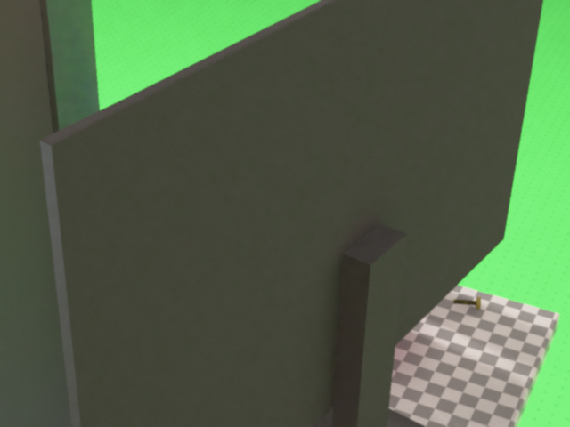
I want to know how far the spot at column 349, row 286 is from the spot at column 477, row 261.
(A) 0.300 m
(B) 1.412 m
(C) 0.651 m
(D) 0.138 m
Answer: A
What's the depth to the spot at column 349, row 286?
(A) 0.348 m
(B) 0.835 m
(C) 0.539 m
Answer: B
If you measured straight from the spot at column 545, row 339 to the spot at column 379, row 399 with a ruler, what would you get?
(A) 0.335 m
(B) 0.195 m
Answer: A
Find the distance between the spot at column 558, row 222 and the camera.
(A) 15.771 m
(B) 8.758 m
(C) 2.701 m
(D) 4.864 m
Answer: C
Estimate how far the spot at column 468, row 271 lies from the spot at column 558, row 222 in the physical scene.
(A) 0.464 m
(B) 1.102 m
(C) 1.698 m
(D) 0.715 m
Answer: C
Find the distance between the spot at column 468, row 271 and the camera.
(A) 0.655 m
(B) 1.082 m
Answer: B
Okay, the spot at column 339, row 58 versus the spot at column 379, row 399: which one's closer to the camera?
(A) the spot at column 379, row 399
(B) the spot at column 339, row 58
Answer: B
